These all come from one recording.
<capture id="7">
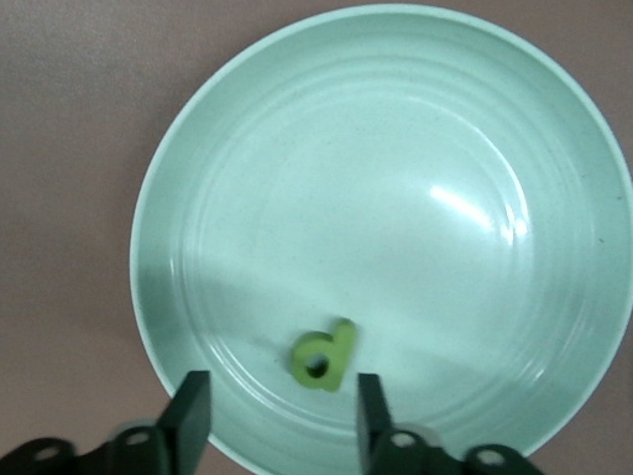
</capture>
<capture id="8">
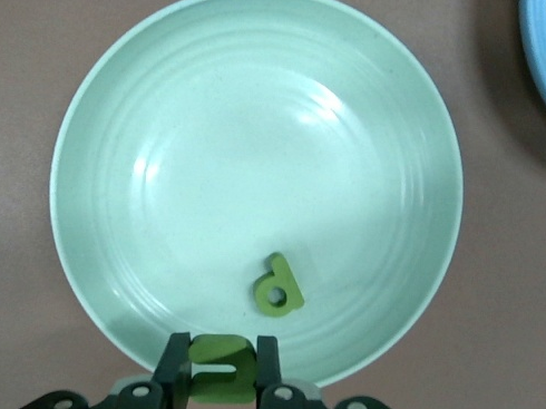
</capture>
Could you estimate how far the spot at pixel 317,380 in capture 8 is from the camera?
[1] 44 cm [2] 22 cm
2
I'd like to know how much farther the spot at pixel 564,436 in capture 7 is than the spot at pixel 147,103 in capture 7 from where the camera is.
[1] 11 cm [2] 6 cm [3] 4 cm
3
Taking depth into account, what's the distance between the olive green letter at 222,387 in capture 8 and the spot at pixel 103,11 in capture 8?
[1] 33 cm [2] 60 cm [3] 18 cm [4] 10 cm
3
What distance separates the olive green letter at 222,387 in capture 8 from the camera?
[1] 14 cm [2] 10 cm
1
